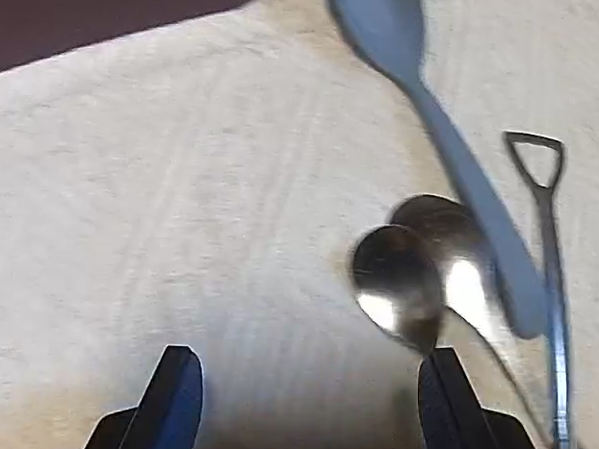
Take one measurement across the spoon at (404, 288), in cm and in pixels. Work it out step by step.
Real size ≈ 2.6 cm
Endpoints: (363, 309), (438, 272)
Size in pixels = sqrt((438 - 363)^2 + (309 - 272)^2) = 84 px
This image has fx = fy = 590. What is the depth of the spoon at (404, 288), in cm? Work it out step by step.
Distance from the camera = focal length * real size / size in pixels = 590 * 2.6 / 84 = 18.3 cm
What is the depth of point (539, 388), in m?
0.169
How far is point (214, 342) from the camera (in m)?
0.166
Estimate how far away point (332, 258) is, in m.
0.180
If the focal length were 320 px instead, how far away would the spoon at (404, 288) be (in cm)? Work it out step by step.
Distance from the camera = focal length * real size / size in pixels = 320 * 2.6 / 84 = 9.9 cm
